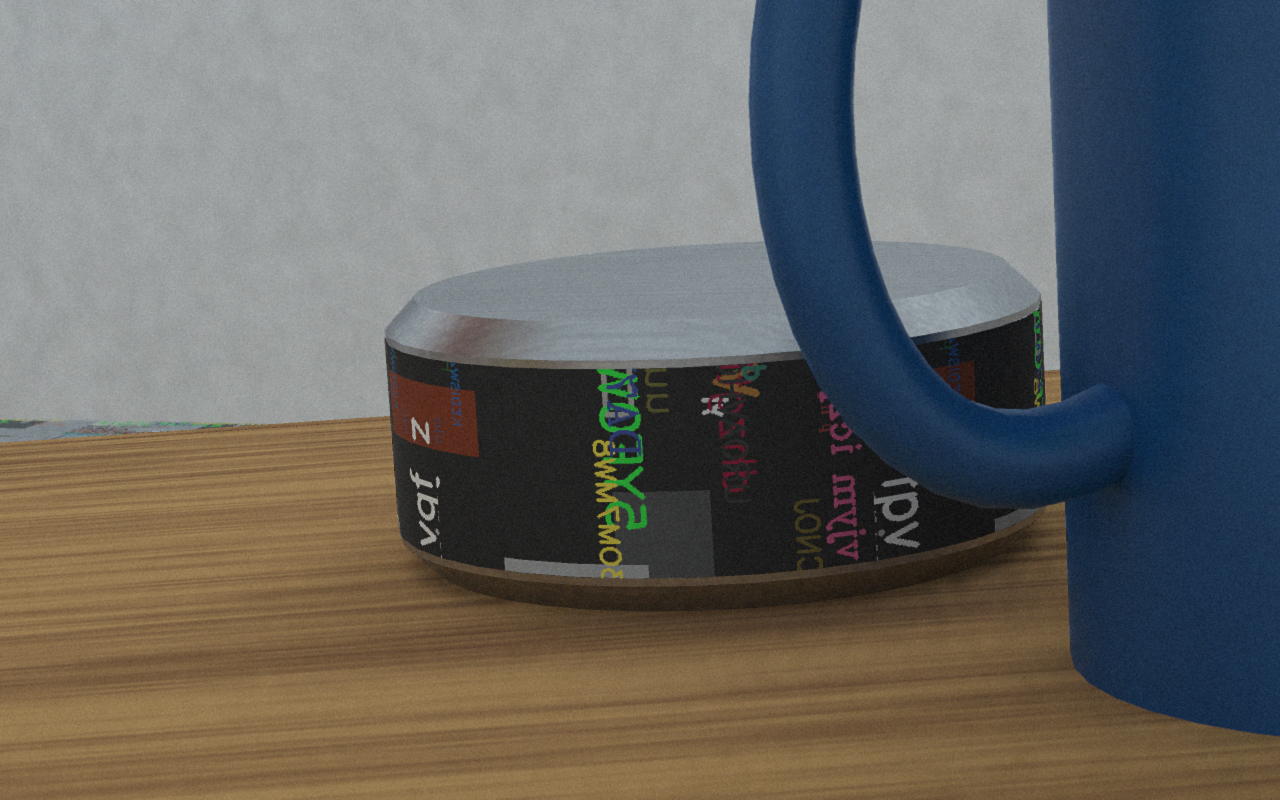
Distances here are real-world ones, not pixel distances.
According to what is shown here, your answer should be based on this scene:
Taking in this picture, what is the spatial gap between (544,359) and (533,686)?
4.4 centimetres

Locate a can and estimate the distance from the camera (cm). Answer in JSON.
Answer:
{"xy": [683, 430], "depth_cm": 33.7}

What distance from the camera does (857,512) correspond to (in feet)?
1.12

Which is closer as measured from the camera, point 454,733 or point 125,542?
point 454,733

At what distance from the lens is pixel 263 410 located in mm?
4746

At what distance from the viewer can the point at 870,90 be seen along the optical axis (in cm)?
391.0

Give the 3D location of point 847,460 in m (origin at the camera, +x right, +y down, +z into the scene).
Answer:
(0.024, 0.007, 0.340)

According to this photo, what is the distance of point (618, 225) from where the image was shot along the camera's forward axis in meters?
4.22

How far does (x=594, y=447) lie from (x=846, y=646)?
3.9 cm

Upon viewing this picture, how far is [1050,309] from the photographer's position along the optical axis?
3.79 meters

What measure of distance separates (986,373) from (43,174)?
4.77m

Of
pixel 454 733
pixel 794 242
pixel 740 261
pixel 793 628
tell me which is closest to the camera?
pixel 794 242

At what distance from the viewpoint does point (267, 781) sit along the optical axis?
286mm

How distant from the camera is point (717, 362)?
335 mm

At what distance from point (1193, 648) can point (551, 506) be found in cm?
8.8

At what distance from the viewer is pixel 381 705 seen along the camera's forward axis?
0.31 metres

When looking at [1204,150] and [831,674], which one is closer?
[1204,150]

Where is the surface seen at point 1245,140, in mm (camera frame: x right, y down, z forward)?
(57, -24, 272)
